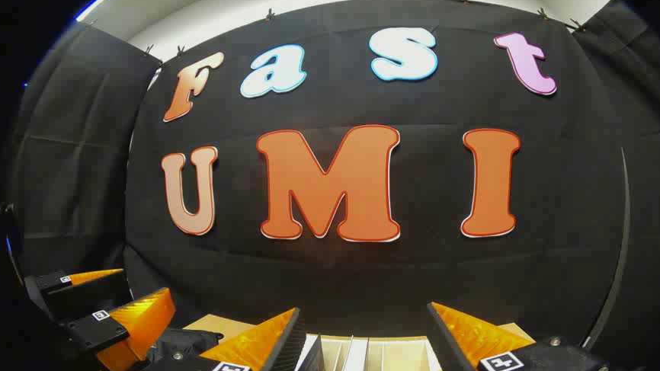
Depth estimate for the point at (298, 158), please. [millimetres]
Somewhere near 595 millimetres.
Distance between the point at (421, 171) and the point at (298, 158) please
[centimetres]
I'd say 29.5 centimetres.
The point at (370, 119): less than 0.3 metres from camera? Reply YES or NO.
NO.
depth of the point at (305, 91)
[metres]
It's roughly 0.615 metres from the lens.
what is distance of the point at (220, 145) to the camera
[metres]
It's about 0.653 metres away.
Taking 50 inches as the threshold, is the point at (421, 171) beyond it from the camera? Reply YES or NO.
NO.
